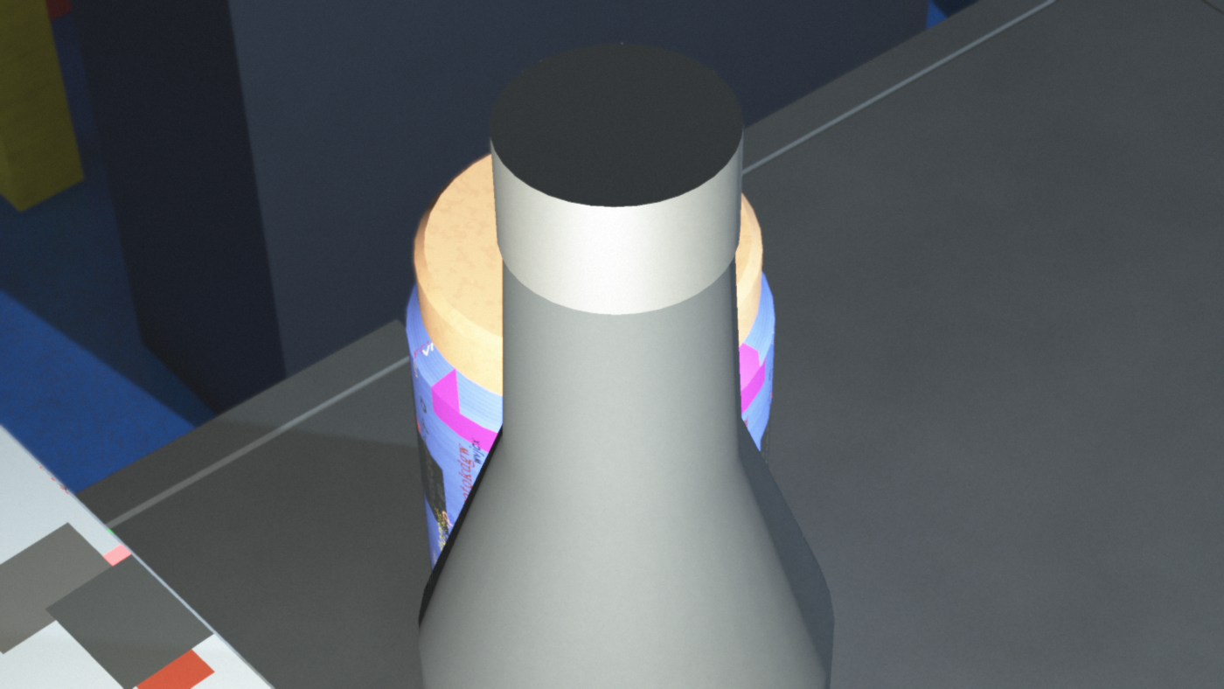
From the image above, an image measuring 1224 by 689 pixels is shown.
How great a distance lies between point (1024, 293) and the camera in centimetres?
60.8

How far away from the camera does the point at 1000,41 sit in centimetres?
67.6

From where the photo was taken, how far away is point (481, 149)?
2302mm

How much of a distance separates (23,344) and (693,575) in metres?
2.33

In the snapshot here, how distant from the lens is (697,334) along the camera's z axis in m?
0.31

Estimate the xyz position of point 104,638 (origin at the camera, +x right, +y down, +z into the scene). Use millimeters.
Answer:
(-87, 51, 433)

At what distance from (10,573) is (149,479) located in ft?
0.41

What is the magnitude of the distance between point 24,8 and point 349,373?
2.08m

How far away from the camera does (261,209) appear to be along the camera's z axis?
215.0 centimetres

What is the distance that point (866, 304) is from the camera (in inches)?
23.85

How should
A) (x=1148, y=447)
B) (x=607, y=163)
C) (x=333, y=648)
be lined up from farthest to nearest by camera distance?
(x=1148, y=447) > (x=333, y=648) > (x=607, y=163)

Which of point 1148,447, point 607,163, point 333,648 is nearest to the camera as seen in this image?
point 607,163

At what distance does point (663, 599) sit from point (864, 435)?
0.825 ft

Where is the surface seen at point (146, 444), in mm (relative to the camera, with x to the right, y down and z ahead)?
(-458, 99, 2480)

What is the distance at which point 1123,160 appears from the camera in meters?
0.64

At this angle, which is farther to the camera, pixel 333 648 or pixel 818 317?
pixel 818 317

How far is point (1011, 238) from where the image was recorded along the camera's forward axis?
622 mm

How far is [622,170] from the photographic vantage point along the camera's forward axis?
0.955ft

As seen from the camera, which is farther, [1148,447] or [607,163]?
[1148,447]

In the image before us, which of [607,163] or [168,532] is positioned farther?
[168,532]

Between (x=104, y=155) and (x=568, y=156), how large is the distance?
215.7cm

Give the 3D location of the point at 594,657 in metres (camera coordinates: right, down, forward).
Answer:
(-0.002, 0.041, 0.333)

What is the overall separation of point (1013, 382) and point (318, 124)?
1602 millimetres
